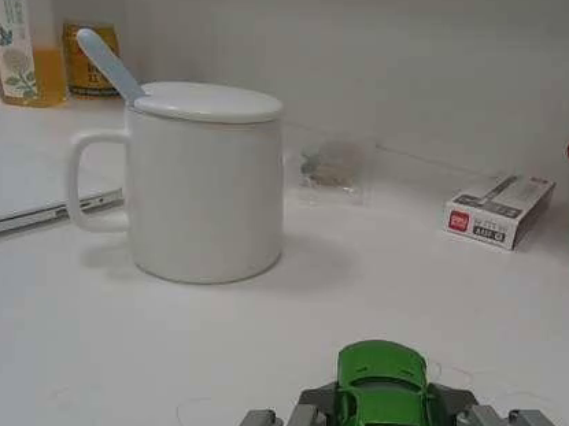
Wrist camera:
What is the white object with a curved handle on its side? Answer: A mug with a lid
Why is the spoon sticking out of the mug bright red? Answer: The spoon sticking out of the mug is not bright red; it is pale blue-grey.
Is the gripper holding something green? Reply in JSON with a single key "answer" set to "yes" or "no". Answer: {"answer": "yes"}
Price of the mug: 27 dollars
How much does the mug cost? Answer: The mug costs 27 dollars.
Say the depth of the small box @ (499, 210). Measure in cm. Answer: approx. 40.8 centimeters
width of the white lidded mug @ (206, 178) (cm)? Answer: approx. 11.1 centimeters
